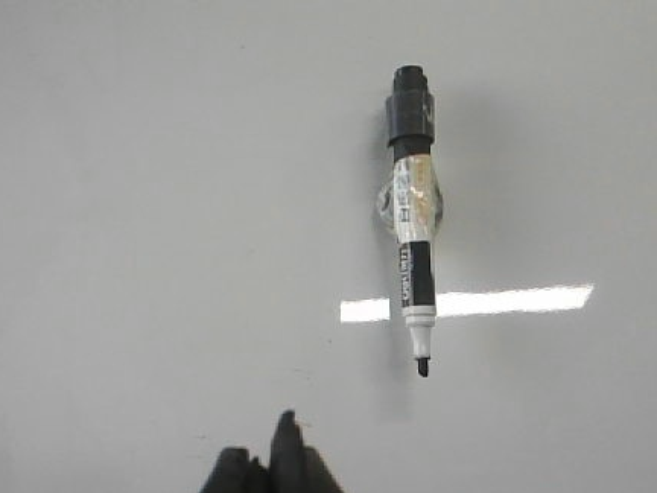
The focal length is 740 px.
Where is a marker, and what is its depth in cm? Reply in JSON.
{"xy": [417, 206], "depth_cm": 32.6}
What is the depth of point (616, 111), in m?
0.350
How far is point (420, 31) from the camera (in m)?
0.357
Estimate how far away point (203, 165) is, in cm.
35.7
